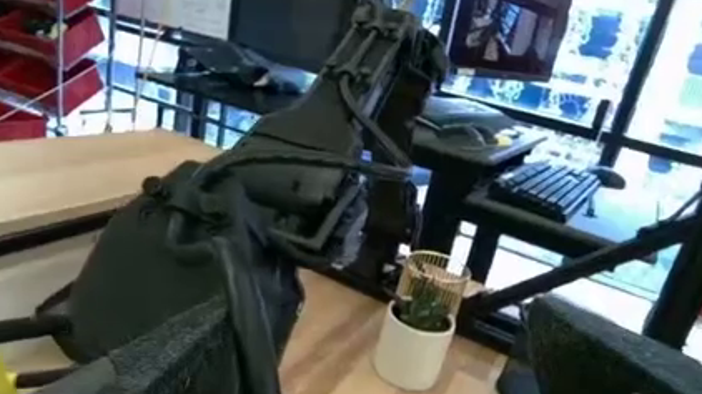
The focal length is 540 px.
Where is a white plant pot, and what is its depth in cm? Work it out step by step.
Position in the image: (411, 349)
Opposite edges: (380, 341), (443, 361)
Span in the image = √((443 - 380)² + (361 - 341)²) = 66 px
True span ≈ 7.1 cm
Depth = focal length · true span / span in the image = 540 · 7.1 / 66 = 58.1 cm
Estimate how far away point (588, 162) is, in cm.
301.2
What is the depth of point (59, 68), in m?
3.475
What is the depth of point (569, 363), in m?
0.086
